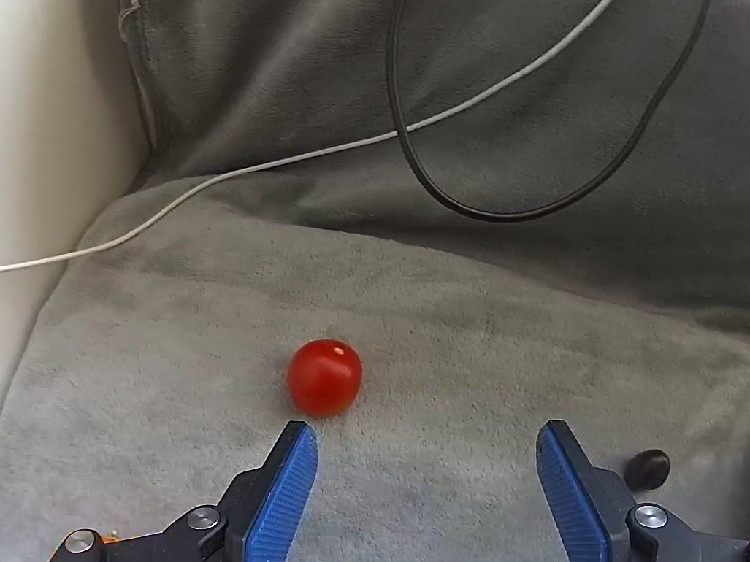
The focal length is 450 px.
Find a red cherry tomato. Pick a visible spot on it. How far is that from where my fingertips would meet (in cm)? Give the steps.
Where the fingertips would meet: pixel (426, 428), depth ≈ 13.1 cm
Red cherry tomato: pixel (324, 376), depth ≈ 17.2 cm
Ahead = object depth - fingertip depth = 17.2 - 13.1 = 4.1 cm
Right of the fingertips ≈ -4.0 cm
Down from the fingertips ≈ -1.0 cm
Distance = √(ahead² + right² + down²) = √(4.1² + (-4.0)² + (-1.0)²) = 5.8 cm
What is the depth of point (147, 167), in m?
0.239
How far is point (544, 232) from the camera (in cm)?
23.9
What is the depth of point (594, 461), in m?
0.204
